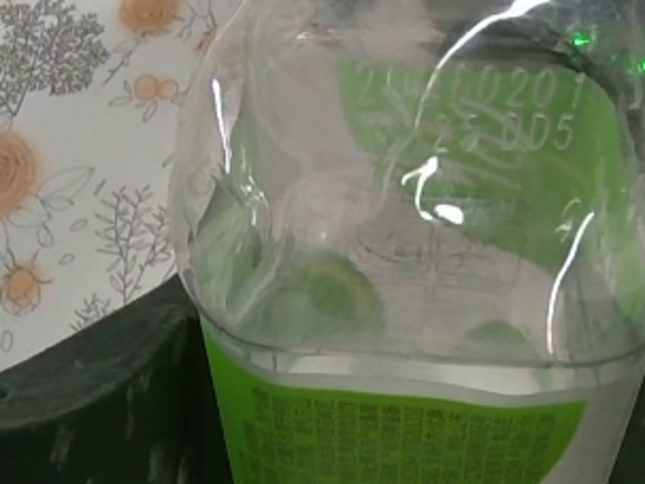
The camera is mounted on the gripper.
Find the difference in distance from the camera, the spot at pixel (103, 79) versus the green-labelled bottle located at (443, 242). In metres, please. The range offset of the spot at pixel (103, 79) beyond the green-labelled bottle located at (443, 242) is 0.319 meters.
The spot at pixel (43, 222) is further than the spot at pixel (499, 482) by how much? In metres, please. The depth offset of the spot at pixel (43, 222) relative to the spot at pixel (499, 482) is 0.290 meters.
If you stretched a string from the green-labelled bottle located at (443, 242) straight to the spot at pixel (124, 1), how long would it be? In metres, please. The segment joining the green-labelled bottle located at (443, 242) and the spot at pixel (124, 1) has a length of 0.368 meters.
